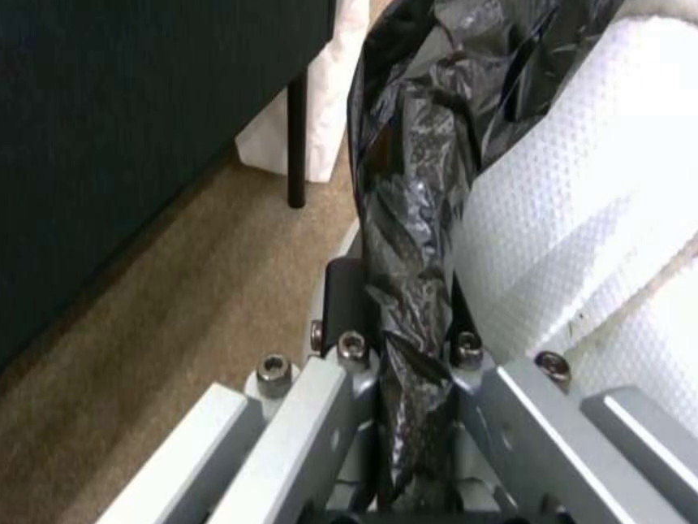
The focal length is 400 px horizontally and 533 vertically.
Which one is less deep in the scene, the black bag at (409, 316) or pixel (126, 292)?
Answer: The black bag at (409, 316)
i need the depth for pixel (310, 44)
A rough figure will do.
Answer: 39 cm
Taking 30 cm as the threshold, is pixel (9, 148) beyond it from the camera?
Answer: No
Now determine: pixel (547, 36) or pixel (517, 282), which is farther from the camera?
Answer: Pixel (517, 282)
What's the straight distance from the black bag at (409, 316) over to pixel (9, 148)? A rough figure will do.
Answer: 22 cm
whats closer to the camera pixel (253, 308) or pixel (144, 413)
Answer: Pixel (144, 413)
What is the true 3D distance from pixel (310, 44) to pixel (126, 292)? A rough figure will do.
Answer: 31 cm
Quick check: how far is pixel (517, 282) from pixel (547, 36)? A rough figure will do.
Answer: 7 cm
